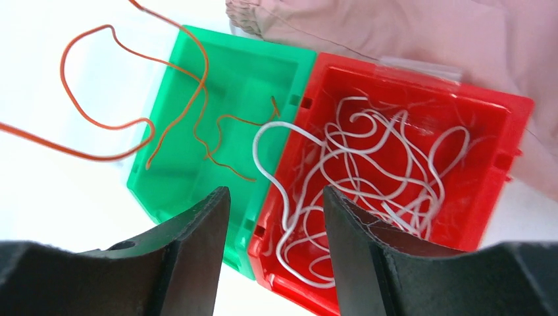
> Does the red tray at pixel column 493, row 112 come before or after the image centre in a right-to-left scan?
before
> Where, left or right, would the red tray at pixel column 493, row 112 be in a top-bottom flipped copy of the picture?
right
